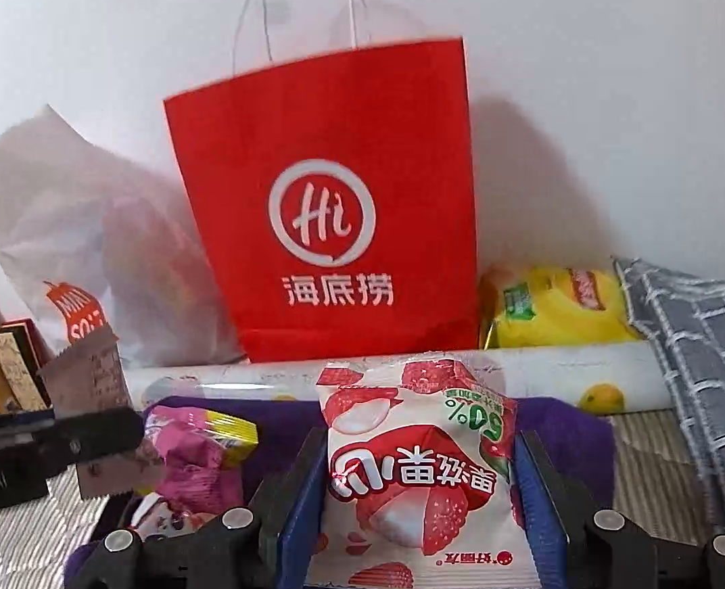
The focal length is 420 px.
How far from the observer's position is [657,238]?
0.376m

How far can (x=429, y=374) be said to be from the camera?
11.9 cm

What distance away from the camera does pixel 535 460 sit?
0.088 meters

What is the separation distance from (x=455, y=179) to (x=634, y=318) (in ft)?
0.707

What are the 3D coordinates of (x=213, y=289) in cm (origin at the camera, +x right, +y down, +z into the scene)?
(-15.6, -0.7, 41.5)

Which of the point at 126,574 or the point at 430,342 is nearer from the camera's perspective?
the point at 126,574

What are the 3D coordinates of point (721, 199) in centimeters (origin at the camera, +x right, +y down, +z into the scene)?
(39.6, -12.2, 33.2)

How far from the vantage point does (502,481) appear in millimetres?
92

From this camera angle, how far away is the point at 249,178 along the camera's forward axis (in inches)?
11.84

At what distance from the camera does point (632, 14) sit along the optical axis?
0.269 metres

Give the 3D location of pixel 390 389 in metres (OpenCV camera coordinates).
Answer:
(0.008, 0.026, 0.114)

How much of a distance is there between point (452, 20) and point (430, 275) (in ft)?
0.793

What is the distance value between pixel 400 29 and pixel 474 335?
28.9 cm

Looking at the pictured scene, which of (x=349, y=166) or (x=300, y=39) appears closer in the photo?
(x=349, y=166)

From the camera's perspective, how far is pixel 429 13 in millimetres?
318

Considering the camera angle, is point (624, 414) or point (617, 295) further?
point (617, 295)

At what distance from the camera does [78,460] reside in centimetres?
12.5

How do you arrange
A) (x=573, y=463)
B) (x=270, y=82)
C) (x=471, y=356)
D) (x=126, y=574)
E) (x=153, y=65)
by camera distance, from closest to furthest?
(x=126, y=574)
(x=573, y=463)
(x=270, y=82)
(x=471, y=356)
(x=153, y=65)

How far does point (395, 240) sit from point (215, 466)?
20.3 cm

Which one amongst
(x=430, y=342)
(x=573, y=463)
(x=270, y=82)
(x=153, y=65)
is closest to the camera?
(x=573, y=463)

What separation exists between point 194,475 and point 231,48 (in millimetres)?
388

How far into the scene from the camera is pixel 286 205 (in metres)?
0.307

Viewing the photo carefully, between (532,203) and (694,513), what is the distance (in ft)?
1.056
